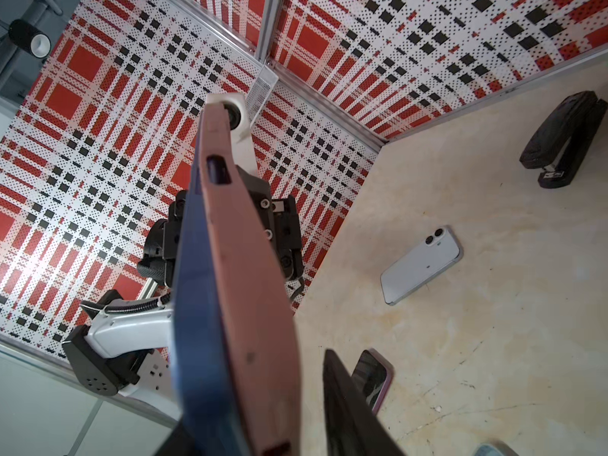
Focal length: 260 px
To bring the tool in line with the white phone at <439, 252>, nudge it right.
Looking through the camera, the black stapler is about 29 cm away.
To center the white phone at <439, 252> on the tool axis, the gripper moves 26 cm right and 13 cm down.
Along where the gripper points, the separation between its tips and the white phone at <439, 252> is 27 cm.
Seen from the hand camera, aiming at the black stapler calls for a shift up.
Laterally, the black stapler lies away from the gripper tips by 34 cm right.
